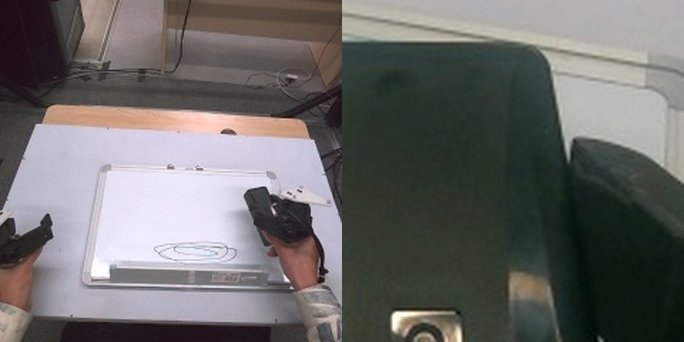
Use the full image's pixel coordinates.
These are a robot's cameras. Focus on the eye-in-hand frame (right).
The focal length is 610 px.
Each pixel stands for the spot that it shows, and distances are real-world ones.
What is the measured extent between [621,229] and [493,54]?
0.04 meters

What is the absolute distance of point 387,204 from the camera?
0.281 feet

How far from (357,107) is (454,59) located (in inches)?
0.78

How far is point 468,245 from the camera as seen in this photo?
0.09 metres

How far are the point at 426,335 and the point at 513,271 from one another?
1.5cm

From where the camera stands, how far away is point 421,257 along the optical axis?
0.270 ft

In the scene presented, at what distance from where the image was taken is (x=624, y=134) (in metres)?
0.23

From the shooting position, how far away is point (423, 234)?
8.4cm

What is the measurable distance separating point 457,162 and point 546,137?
0.02m

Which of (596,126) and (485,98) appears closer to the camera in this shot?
(485,98)

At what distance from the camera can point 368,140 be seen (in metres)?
0.09

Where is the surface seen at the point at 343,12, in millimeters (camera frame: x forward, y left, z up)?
(239, 69, 65)

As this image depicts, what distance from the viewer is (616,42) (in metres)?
0.27

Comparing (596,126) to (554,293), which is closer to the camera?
(554,293)

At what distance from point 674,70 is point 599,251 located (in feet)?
0.54

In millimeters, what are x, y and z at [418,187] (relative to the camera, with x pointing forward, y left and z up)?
(88, 14, -2)

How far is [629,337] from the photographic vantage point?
0.09m

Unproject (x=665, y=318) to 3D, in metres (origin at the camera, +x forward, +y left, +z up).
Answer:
(0.079, -0.018, -0.018)

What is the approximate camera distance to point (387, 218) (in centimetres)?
8.4
